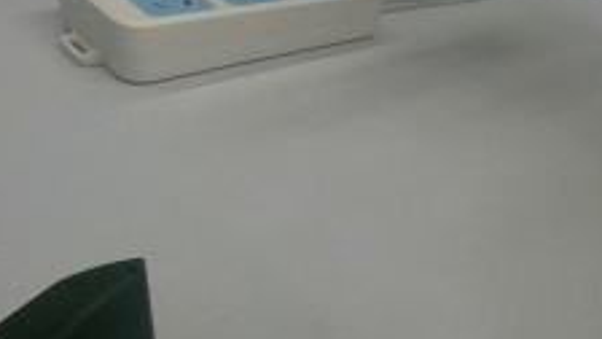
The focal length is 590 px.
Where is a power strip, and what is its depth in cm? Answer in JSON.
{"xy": [167, 17], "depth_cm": 25.6}
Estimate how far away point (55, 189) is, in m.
0.206
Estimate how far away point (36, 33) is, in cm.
27.6
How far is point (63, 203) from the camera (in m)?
0.203
